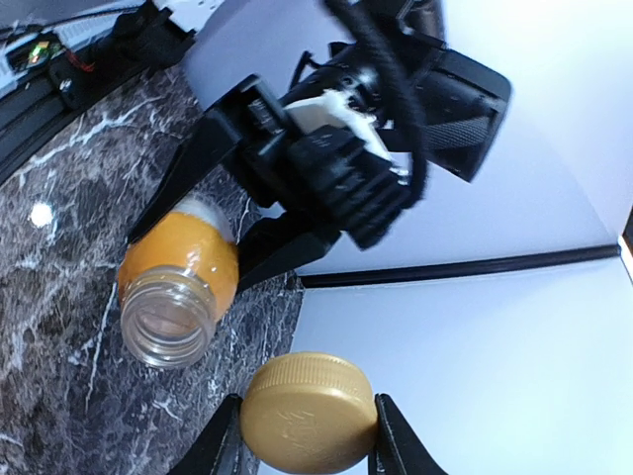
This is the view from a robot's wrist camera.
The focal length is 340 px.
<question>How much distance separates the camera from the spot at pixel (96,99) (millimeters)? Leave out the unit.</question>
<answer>376</answer>
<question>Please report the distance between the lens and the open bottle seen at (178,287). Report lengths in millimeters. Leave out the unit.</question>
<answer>126</answer>
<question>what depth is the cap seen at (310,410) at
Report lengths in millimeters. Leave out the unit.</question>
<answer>76</answer>
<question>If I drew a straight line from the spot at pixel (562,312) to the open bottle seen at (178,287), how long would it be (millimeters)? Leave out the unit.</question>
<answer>879</answer>
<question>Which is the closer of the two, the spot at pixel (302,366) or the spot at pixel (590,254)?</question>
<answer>spot at pixel (302,366)</answer>
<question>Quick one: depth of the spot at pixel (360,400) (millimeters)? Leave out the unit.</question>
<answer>77</answer>
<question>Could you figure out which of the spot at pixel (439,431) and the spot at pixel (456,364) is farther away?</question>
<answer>spot at pixel (456,364)</answer>
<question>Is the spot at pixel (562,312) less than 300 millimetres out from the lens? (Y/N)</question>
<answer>N</answer>
